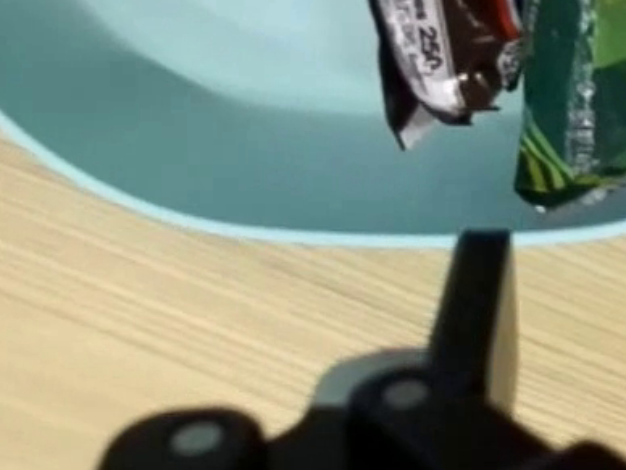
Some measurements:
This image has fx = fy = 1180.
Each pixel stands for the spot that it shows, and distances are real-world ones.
The spot at column 29, row 235 lies at a distance from the spot at column 171, row 7 of about 3.7 inches.
Measured in 3D, the distance from the spot at column 241, row 42 to the spot at column 486, row 254 is 5.7 inches.
Relative to the camera, the spot at column 486, row 254 sits at a depth of 5.8 inches.
